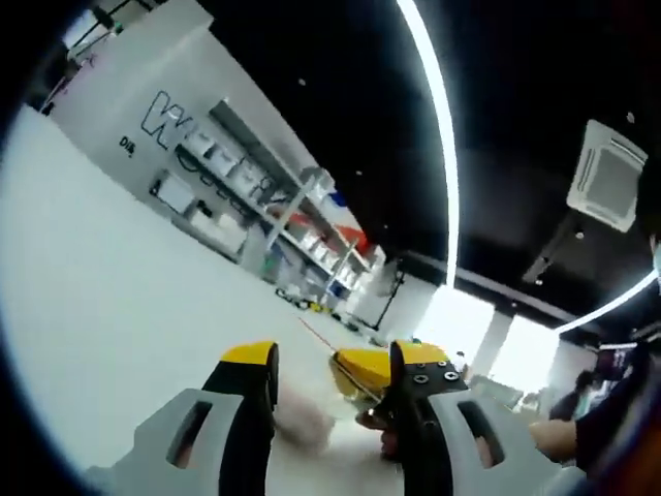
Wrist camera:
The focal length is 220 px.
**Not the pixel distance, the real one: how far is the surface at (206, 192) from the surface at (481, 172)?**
10.8 ft

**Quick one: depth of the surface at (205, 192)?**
7.4 ft

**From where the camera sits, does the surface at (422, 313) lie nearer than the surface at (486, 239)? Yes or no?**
No

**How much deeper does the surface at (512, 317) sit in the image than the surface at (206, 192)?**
5.3 ft

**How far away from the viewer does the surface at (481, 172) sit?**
6.7 ft

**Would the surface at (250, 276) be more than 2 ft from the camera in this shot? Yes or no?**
Yes

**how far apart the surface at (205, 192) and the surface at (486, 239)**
13.8 ft

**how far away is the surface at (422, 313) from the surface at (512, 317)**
8.1 ft

